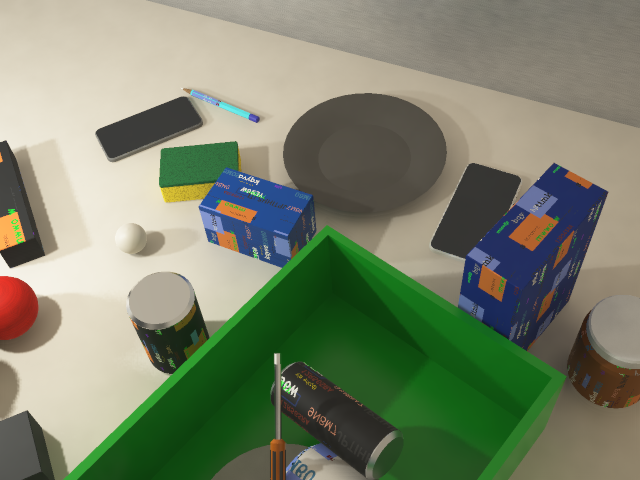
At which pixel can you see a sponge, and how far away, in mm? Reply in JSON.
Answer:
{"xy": [195, 169], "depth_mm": 1053}

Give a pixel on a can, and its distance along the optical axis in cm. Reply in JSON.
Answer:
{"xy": [167, 319], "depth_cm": 82.7}

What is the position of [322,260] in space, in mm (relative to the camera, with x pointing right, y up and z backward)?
(3, -23, -894)

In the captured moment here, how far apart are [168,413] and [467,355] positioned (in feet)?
1.039

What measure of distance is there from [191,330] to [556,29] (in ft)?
2.031

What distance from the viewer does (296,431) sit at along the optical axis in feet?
2.815

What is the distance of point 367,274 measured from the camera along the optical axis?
869mm

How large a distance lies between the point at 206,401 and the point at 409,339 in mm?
240

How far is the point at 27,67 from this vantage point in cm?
125.8

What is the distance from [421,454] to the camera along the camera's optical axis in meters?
0.835

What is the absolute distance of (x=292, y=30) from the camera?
1.253 meters

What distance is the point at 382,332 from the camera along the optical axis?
0.927m

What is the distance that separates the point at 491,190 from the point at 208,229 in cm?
37.5

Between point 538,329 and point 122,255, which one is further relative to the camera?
point 122,255

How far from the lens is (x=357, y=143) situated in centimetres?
111.2

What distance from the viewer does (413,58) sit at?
3.899ft

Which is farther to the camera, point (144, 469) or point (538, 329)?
point (538, 329)

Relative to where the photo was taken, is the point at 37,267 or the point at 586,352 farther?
the point at 37,267

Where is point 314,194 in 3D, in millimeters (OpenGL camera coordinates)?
(-7, 60, -1041)
